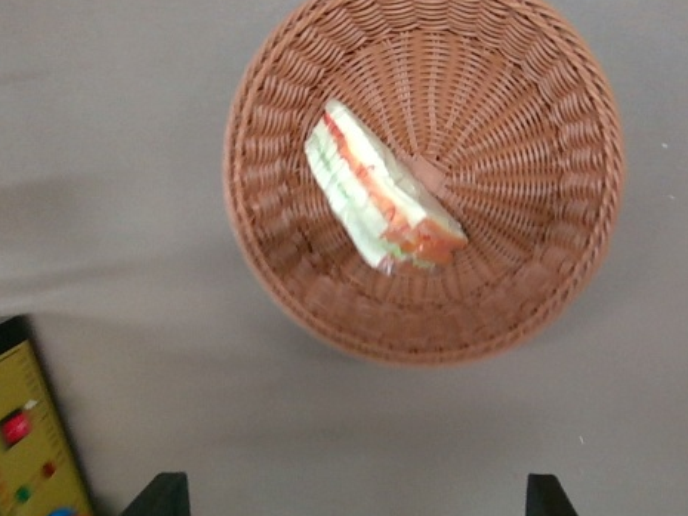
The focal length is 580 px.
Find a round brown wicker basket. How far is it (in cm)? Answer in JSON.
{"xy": [520, 83], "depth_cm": 43.9}
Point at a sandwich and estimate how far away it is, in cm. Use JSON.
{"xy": [379, 191], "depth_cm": 37.2}
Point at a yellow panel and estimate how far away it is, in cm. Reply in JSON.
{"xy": [22, 456], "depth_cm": 48.9}
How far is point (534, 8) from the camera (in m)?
0.38
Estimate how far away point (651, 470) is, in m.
0.55
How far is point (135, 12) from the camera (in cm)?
44.3
